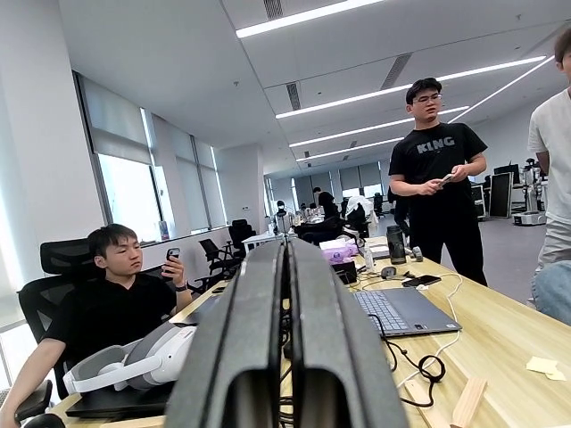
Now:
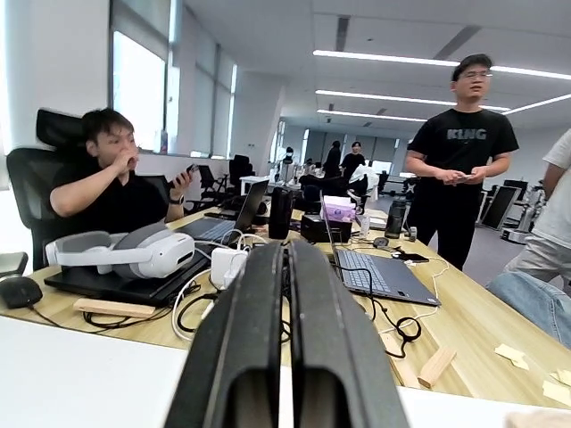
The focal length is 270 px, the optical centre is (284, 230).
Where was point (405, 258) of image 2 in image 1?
[416, 283]
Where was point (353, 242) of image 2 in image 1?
[362, 279]
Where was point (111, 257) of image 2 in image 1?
[125, 372]
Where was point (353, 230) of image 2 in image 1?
[359, 266]
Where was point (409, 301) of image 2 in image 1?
[428, 334]
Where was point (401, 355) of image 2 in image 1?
[430, 402]
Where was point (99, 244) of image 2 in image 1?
[112, 361]
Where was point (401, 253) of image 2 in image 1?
[411, 279]
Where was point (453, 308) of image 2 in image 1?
[475, 328]
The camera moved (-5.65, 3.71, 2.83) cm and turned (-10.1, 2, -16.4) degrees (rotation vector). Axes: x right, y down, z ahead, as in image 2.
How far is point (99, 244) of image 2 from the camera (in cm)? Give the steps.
Same point in image 1: (112, 361)
Lens distortion: small
Without the rotation = (112, 361) rotated by (10.1, -2, 16.4) degrees = (85, 257)
Shift in x = 85 − 99 = -14 px
Pixels from centre = 85 − 284 = -199 px
Depth = (focal length × move right − pixels from centre × move ahead) ÷ shift = (270 × (-5.65) − (-199) × 2.83) ÷ (-14) = (-1525.5 − (-563.17)) ÷ (-14) = -962.33 ÷ (-14) = 68.7 cm
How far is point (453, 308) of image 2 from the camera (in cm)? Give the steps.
Same point in image 1: (475, 328)
Lens distortion: small
Without the rotation = (475, 328) rotated by (10.1, -2, 16.4) degrees = (425, 320)
Shift in x = 425 − 453 = -28 px
Pixels from centre = 425 − 284 = 141 px
Depth = (focal length × move right − pixels from centre × move ahead) ÷ shift = (270 × (-5.65) − 141 × 2.83) ÷ (-28) = (-1525.5 − 399.03) ÷ (-28) = -1924.53 ÷ (-28) = 68.7 cm
